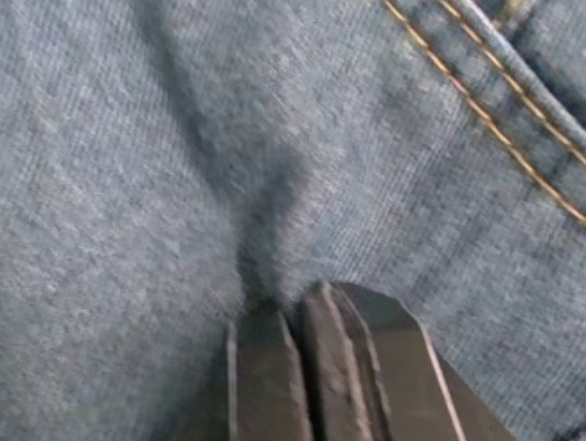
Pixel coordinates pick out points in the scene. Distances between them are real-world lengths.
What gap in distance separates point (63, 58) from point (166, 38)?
0.046ft

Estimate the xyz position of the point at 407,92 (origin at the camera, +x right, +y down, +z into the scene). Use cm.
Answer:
(1.5, -1.7, 9.7)

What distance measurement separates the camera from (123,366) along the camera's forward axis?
0.083 m

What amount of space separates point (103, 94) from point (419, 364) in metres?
0.054

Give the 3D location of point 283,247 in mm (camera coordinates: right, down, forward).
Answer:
(-1, 4, 91)

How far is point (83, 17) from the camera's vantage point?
0.314ft

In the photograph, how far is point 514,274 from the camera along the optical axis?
93mm

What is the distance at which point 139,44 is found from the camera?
0.318 feet

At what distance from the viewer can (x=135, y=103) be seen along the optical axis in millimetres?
95

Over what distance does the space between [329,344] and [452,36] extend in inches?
1.86

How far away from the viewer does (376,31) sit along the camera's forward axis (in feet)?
0.321

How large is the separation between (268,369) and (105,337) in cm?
2.5

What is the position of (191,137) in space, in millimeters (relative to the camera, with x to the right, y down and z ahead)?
(-14, -11, 95)

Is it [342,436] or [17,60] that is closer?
[342,436]

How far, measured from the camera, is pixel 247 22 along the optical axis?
0.316ft

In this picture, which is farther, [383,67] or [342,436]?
[383,67]

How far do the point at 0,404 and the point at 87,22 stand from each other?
5.1 centimetres

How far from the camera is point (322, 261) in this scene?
91mm

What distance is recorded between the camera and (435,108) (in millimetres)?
96

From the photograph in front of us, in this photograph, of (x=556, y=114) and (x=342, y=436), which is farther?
(x=556, y=114)

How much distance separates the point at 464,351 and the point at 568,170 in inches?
1.07
